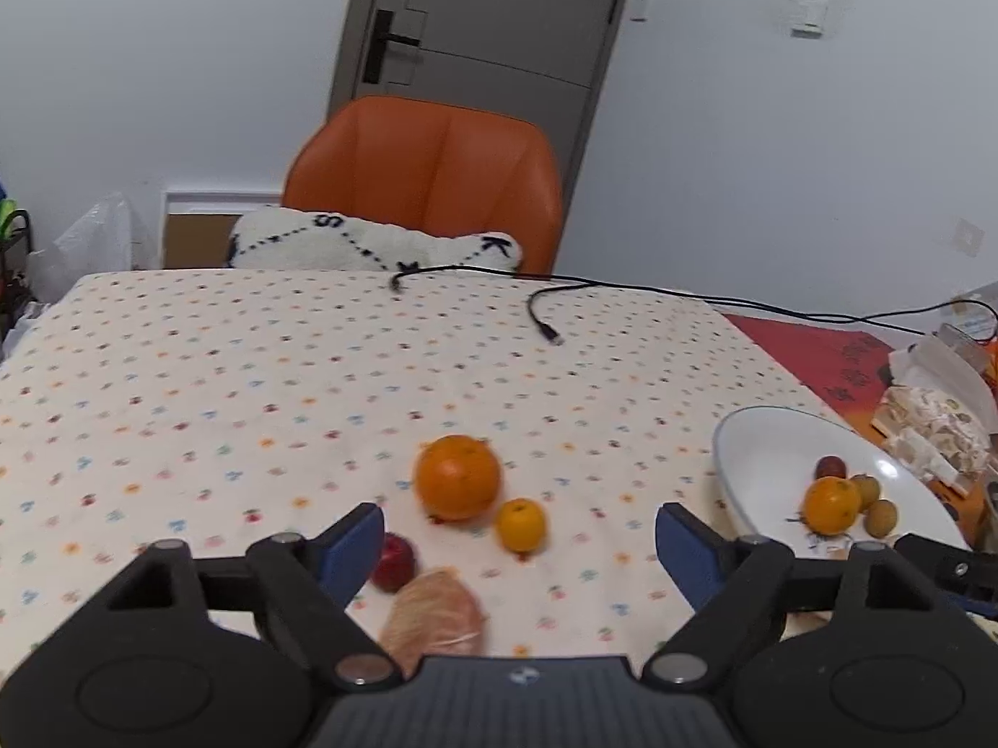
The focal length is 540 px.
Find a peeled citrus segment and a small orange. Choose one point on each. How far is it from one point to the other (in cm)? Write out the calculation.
Peeled citrus segment: pixel (431, 612), depth ≈ 18.2 cm
Small orange: pixel (519, 526), depth ≈ 24.2 cm
Gap across the image ≈ 3.6 cm
Depth gap = 24.2 - 18.2 = 6.0 cm
Total distance = sqrt(gap across the image^2 + depth gap^2) = sqrt(3.6^2 + 6.0^2) = 7.0 cm
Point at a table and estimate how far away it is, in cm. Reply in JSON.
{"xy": [203, 372], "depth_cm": 30.5}
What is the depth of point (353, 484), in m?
0.26
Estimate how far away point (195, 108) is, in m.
1.22
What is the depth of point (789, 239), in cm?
105.5
